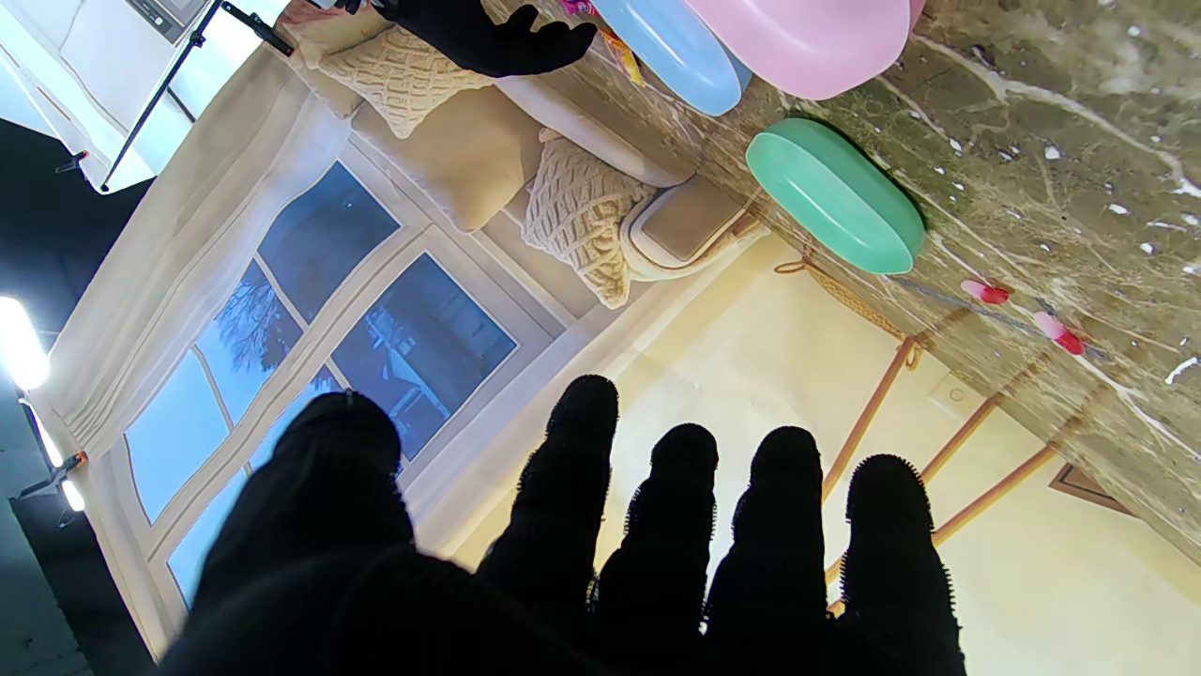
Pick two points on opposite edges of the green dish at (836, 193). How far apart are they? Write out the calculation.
Real size ≈ 12.2 cm
Opposite edges: (767, 130), (912, 264)
Size in pixels = √((912 - 767)² + (264 - 130)²) = 197 px
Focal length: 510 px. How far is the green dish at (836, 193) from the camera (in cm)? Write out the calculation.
Depth = focal length · real size / size in pixels = 510 · 12.2 / 197 = 31.6 cm
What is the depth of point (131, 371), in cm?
89.3
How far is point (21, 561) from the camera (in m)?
1.846
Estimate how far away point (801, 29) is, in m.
0.220
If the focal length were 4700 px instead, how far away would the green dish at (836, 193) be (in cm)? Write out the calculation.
Depth = focal length · real size / size in pixels = 4700 · 12.2 / 197 = 291.1 cm
